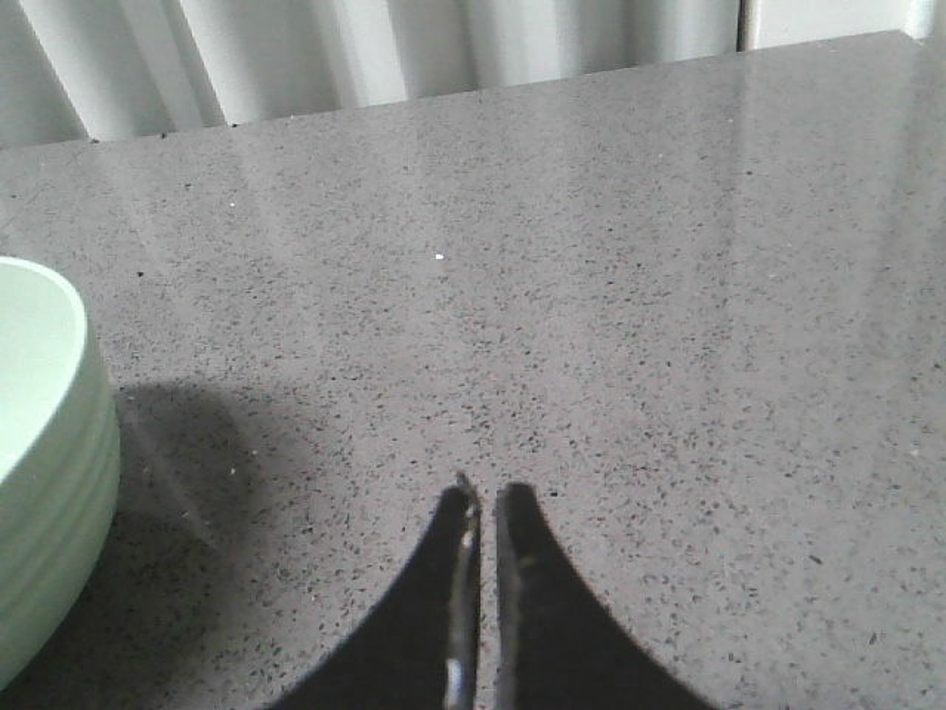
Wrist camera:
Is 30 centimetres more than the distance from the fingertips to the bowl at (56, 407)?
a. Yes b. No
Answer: a. Yes
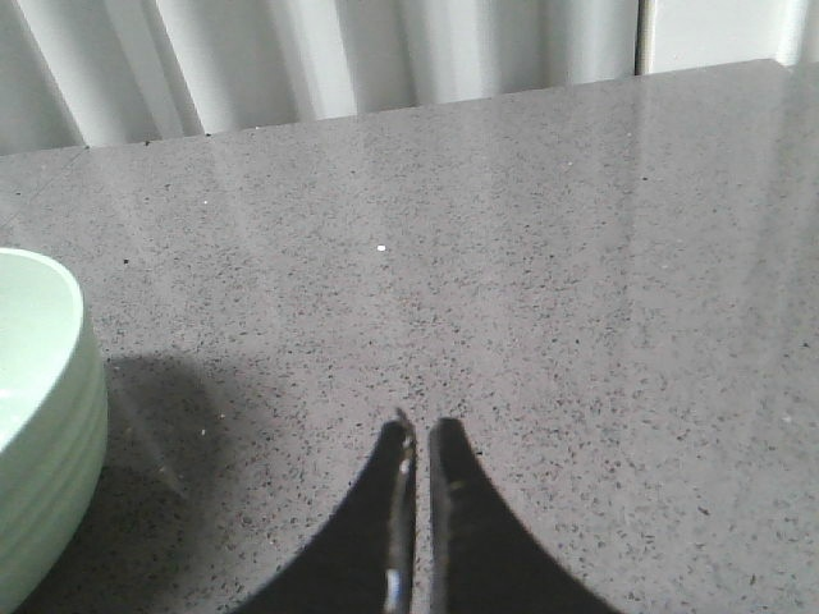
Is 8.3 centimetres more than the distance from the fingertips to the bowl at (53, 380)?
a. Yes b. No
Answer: b. No
